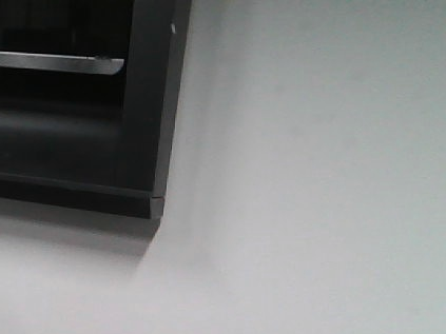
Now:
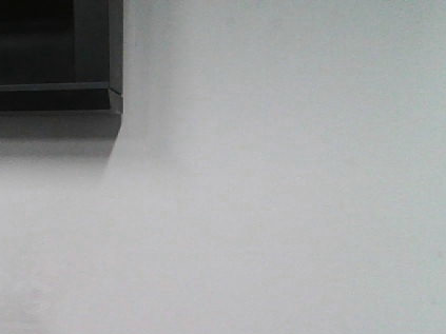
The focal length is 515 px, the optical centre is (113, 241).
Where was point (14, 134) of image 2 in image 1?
[42, 218]
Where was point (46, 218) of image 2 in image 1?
[66, 313]
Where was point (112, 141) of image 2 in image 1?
[147, 242]
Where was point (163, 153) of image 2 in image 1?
[203, 264]
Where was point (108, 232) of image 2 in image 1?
out of view
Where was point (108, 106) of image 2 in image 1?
[148, 216]
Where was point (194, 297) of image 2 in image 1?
out of view
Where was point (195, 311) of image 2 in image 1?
out of view
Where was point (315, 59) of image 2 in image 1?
[387, 190]
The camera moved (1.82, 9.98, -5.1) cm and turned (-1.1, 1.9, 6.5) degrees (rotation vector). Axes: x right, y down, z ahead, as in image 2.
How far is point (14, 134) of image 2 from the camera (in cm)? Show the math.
Match in image 1: (42, 218)
Lens distortion: small
With the camera's turn undone = (42, 218) rotated by (1.1, -1.9, -6.5) degrees = (22, 217)
Disparity in y = 217 − 134 = 83 px
Pixels from centre = 217 − 241 = -24 px
Depth = (focal length × move down − pixels from centre × move ahead) / disparity = (515 × 9.98 − (-24) × (-5.1)) / 83 = (5139.7 − 122.4) / 83 = 5017.3 / 83 = 60.4 cm
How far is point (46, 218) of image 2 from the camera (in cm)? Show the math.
Match in image 1: (66, 313)
Lens distortion: small
With the camera's turn undone = (66, 313) rotated by (1.1, -1.9, -6.5) degrees = (57, 309)
Disparity in y = 309 − 218 = 91 px
Pixels from centre = 309 − 241 = 68 px
Depth = (focal length × move down − pixels from centre × move ahead) / disparity = (515 × 9.98 − 68 × (-5.1)) / 91 = (5139.7 − (-346.8)) / 91 = 5486.5 / 91 = 60.3 cm
